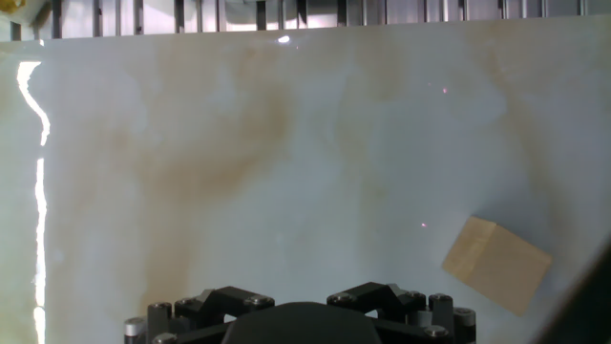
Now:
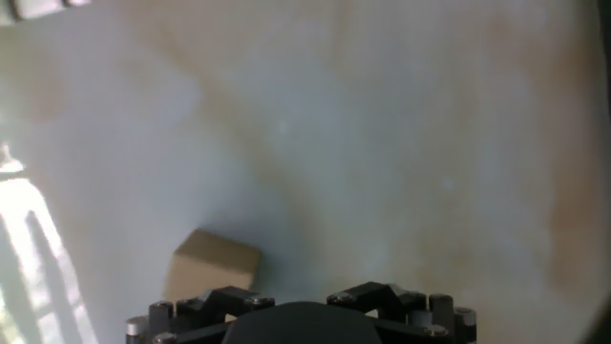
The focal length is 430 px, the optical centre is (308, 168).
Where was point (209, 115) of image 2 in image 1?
[504, 123]
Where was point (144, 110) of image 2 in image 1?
[455, 108]
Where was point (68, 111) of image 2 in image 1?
[395, 96]
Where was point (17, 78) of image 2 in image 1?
[364, 63]
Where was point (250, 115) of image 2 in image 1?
[536, 130]
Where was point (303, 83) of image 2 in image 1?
[583, 114]
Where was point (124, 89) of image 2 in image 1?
[444, 89]
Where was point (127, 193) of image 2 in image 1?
[422, 171]
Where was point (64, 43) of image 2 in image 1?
[408, 45]
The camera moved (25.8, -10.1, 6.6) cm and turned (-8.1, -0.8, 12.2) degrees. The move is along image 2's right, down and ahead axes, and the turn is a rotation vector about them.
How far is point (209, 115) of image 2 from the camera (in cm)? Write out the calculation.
In image 1: (504, 123)
Lens distortion: small
With the camera's turn undone = (504, 123) rotated by (8.1, 0.8, -12.2) degrees = (497, 17)
Parallax in x = 497 − 209 = 288 px
Pixels from centre = 497 − 308 = 189 px
Depth = (focal length × move right − pixels from centre × move ahead) ÷ parallax = (430 × 25.8 − 189 × 6.6) ÷ 288 = (11094 − 1247.4) ÷ 288 = 9846.6 ÷ 288 = 34.2 cm
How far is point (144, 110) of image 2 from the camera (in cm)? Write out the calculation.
In image 1: (455, 108)
Lens distortion: small
With the camera's turn undone = (455, 108) rotated by (8.1, 0.8, -12.2) degrees = (444, 12)
Parallax in x = 444 − 144 = 300 px
Pixels from centre = 444 − 308 = 136 px
Depth = (focal length × move right − pixels from centre × move ahead) ÷ parallax = (430 × 25.8 − 136 × 6.6) ÷ 300 = (11094 − 897.6) ÷ 300 = 10196.4 ÷ 300 = 34.0 cm
